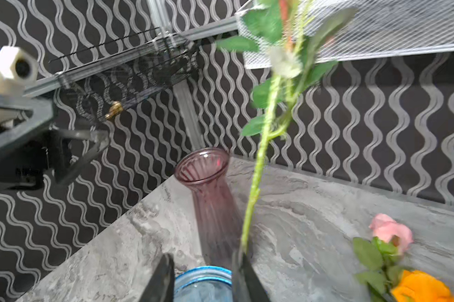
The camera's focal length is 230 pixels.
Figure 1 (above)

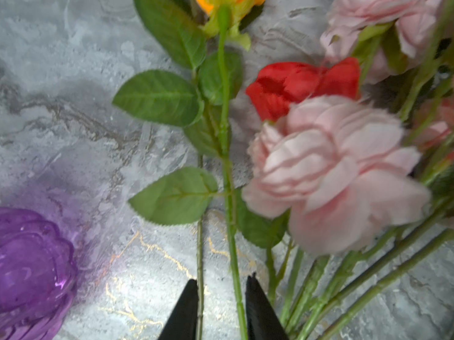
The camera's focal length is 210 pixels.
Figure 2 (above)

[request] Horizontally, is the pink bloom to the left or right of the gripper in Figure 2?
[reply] right
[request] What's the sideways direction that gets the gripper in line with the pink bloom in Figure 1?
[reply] right
